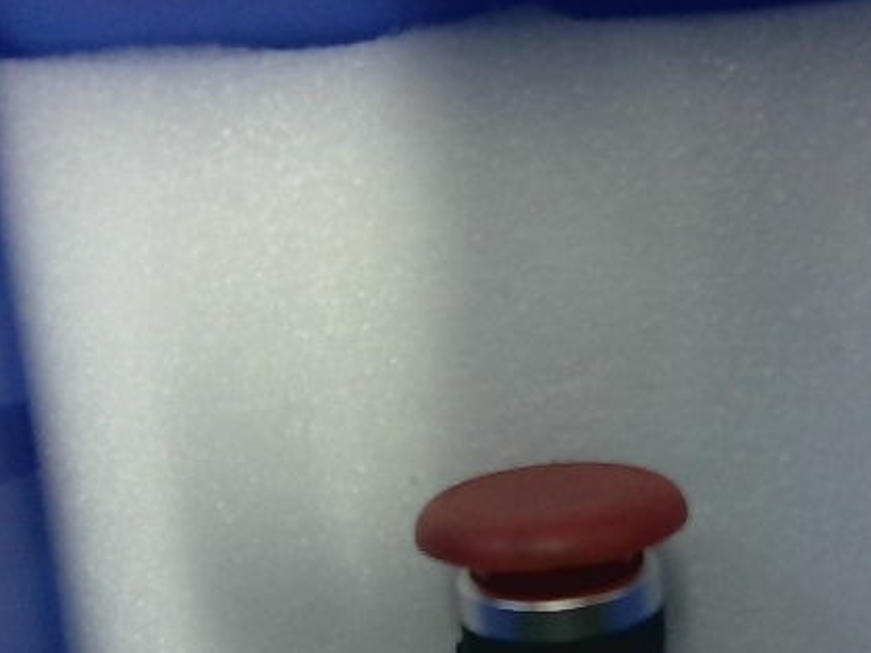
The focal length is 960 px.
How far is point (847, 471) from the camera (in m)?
0.156
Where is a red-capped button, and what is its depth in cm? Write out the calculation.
Position in the image: (545, 518)
Endpoints: (417, 528), (685, 507)
Apparent size = √((685 - 417)² + (528 - 507)²) = 269 px
Physical size ≈ 3.7 cm
Depth = focal length × physical size / apparent size = 960 × 3.7 / 269 = 13.2 cm
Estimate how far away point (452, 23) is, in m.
0.148
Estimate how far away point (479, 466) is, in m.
0.156
